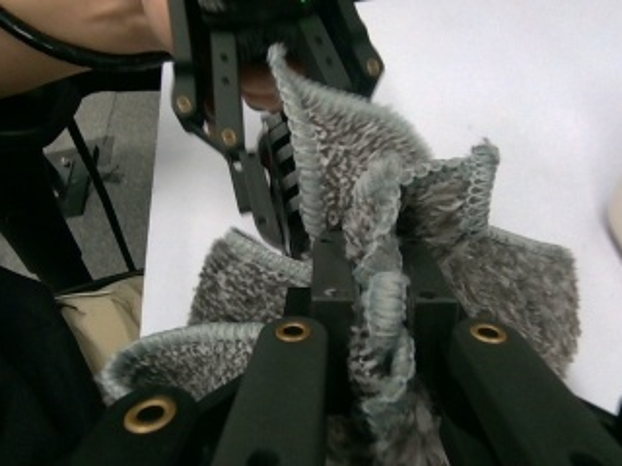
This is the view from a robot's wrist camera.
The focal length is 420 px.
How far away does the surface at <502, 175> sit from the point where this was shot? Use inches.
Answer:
11.8 inches.
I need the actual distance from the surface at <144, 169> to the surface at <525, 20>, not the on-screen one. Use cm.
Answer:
120.7 centimetres.
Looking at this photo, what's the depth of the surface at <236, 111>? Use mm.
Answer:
171 millimetres.
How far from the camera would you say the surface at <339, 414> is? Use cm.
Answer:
7.6 centimetres.
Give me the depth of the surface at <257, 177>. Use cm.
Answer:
16.4 centimetres.
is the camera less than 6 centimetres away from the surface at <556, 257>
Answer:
No.
